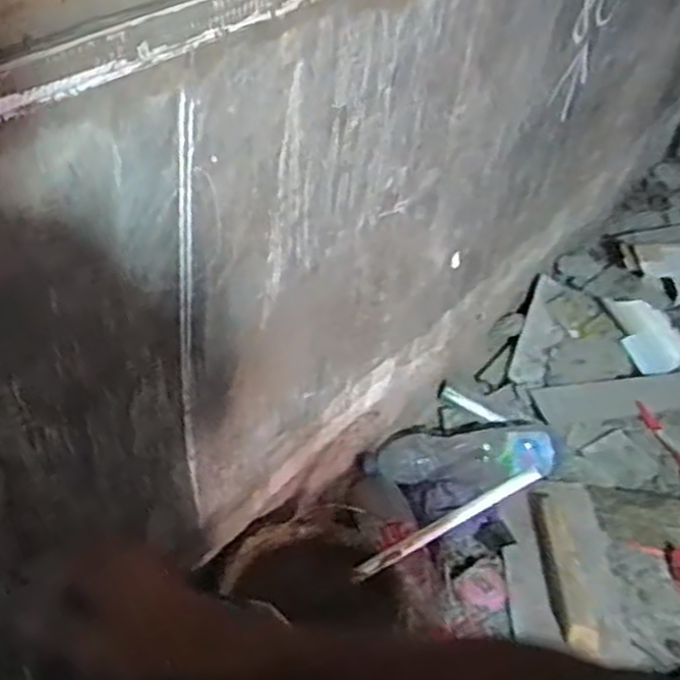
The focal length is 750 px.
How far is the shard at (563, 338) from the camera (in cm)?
150.0
